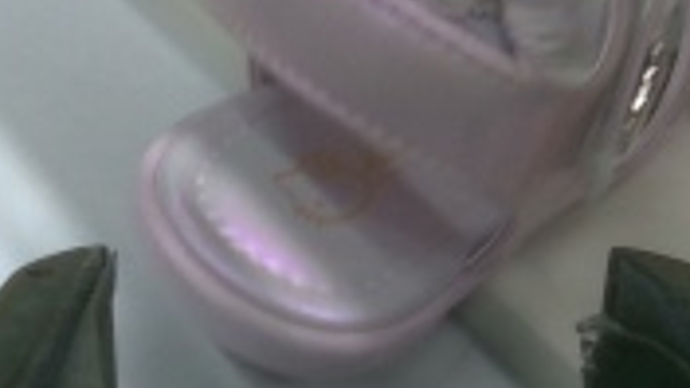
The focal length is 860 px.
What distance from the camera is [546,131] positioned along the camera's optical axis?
0.121 meters

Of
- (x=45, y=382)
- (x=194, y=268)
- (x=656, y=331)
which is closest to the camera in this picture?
(x=45, y=382)

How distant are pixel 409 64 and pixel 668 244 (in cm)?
10.3

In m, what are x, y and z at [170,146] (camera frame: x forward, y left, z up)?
(0.136, 0.028, 0.007)

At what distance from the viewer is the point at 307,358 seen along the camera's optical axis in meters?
0.127

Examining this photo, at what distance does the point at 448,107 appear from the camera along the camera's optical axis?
0.119 m

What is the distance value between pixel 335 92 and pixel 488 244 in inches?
1.52

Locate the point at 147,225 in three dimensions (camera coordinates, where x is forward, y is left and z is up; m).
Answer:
(0.129, 0.030, -0.005)

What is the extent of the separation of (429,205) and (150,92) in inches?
3.01

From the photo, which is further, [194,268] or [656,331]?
[194,268]

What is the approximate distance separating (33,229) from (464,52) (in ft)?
0.289

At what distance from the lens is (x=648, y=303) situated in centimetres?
9.3

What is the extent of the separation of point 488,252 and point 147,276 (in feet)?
0.205

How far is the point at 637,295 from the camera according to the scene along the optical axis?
0.095 metres

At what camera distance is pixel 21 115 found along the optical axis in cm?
17.3

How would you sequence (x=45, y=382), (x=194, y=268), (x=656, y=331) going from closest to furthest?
(x=45, y=382) < (x=656, y=331) < (x=194, y=268)

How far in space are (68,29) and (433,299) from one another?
111 mm

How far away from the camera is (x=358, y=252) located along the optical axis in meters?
0.133

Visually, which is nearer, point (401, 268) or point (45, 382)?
point (45, 382)

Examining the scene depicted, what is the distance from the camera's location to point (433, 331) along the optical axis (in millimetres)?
169

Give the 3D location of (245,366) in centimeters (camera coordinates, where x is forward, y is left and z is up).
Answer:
(15.1, 1.8, -3.1)

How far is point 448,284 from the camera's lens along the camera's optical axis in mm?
137
